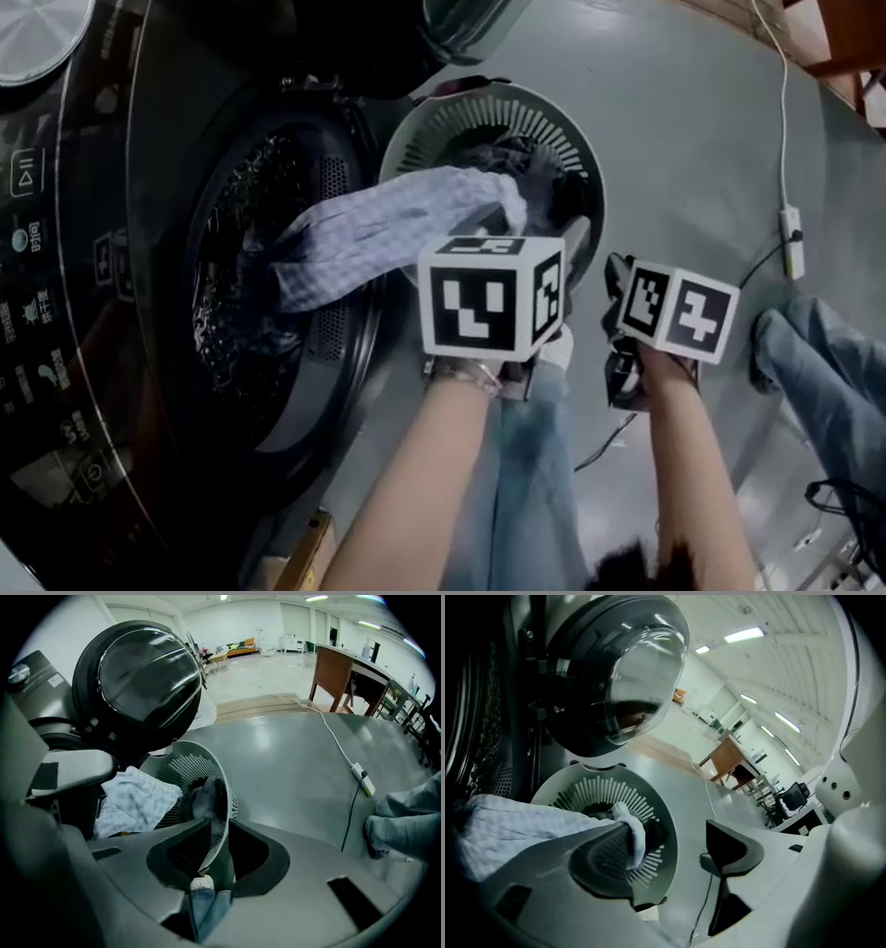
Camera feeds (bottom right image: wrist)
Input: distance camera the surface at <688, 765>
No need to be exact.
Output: about 49 in
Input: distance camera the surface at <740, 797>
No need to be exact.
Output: about 54 in
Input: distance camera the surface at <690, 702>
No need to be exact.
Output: about 185 in
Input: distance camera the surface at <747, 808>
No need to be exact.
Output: about 51 in
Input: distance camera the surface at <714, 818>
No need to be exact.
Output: about 30 in
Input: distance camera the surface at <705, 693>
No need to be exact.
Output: about 174 in
